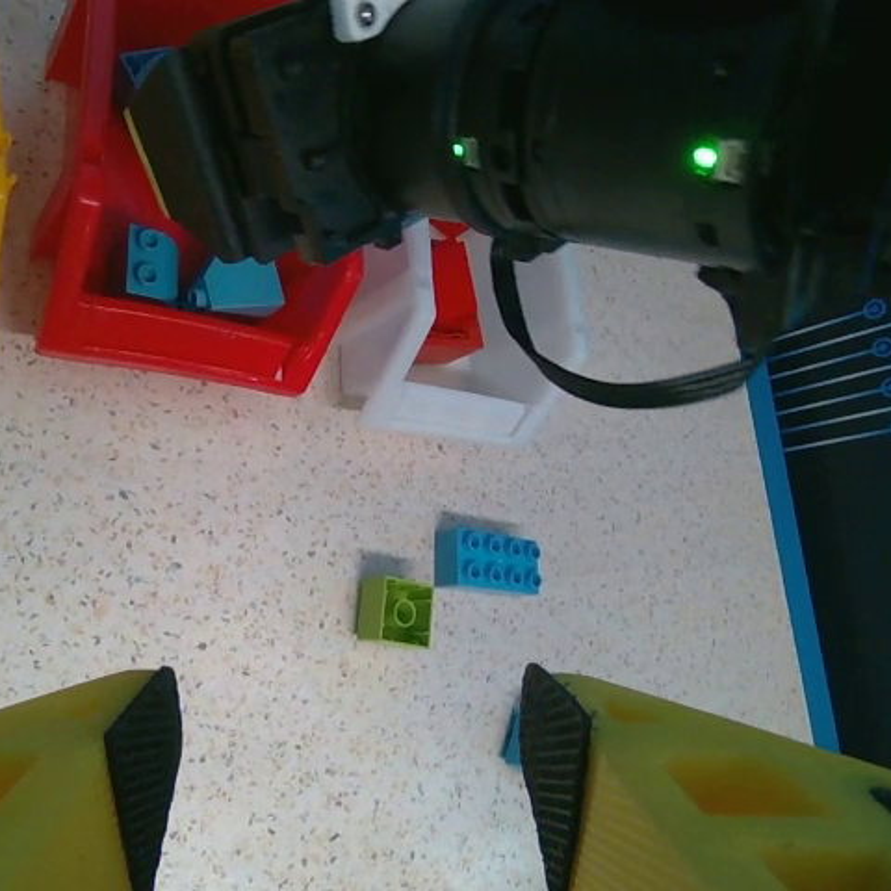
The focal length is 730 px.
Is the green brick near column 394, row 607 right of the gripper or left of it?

Right, that's it.

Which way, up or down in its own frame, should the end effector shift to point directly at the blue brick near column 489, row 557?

Move the gripper down.

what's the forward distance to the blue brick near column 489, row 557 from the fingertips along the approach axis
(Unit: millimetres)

Estimated 262 millimetres.

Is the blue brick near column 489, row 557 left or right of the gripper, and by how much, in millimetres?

Best guess: 76 millimetres to the right.

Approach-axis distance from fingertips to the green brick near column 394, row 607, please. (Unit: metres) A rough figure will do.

0.21 metres.

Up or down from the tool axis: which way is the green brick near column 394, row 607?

Move the gripper down.

